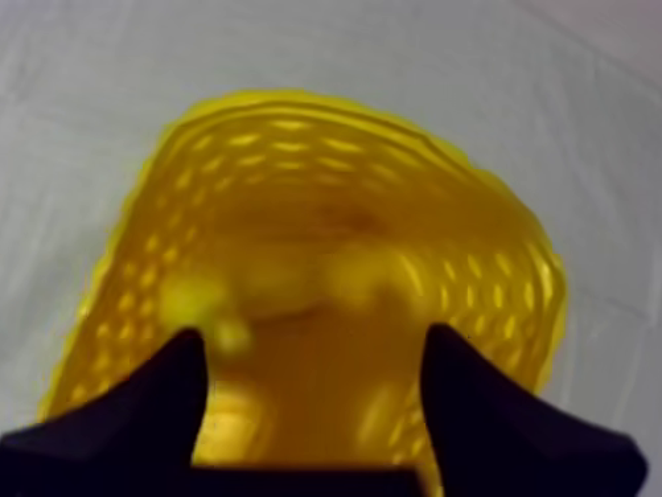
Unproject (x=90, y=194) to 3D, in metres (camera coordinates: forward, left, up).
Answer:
(0.267, 0.136, 0.030)

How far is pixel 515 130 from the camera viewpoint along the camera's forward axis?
31.2 centimetres

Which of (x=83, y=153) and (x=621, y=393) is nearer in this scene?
(x=83, y=153)

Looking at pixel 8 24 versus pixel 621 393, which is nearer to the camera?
pixel 8 24

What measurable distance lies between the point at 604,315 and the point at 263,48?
0.921 ft

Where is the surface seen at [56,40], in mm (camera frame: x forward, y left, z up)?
(271, 173, 131)

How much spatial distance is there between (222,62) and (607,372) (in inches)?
12.60

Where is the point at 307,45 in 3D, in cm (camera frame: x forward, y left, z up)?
(29.5, 1.5, 12.3)

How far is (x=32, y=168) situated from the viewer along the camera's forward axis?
0.26 metres

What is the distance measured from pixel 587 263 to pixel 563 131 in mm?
91

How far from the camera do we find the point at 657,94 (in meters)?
0.33

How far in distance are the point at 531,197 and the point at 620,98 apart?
12.1cm

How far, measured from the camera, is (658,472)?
1.015 ft

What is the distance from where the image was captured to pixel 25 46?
10.52 inches

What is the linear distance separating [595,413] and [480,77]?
0.782ft

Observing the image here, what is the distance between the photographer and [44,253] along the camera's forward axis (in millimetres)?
260

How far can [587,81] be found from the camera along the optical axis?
12.80 inches

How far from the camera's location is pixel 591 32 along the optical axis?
31.3 cm

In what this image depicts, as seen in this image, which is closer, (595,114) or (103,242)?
(103,242)

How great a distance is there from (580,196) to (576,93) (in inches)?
2.98

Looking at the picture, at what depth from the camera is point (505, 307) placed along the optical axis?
0.747 feet
